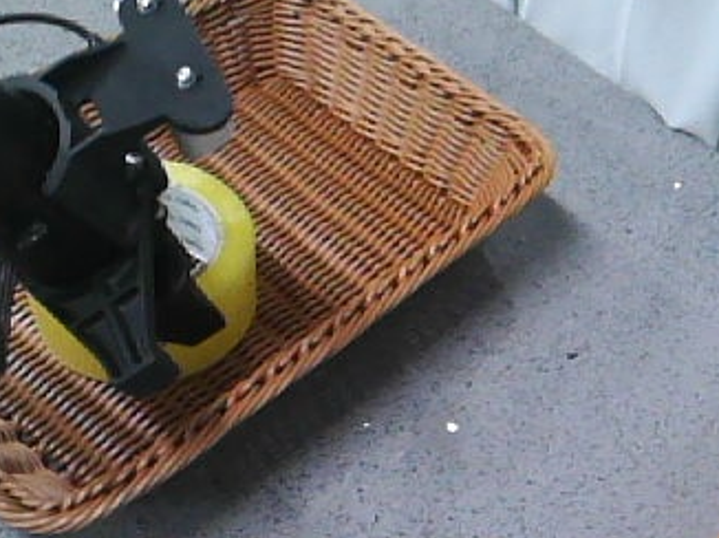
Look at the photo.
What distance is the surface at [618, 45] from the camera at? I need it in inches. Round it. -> Roughly 28in
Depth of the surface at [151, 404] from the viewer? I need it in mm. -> Roughly 533mm
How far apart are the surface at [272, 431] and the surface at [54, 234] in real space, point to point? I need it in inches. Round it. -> Roughly 7in
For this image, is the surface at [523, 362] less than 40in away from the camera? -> Yep
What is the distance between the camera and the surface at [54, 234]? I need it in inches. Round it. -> Roughly 16in
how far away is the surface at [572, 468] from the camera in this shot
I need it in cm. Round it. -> Roughly 53cm
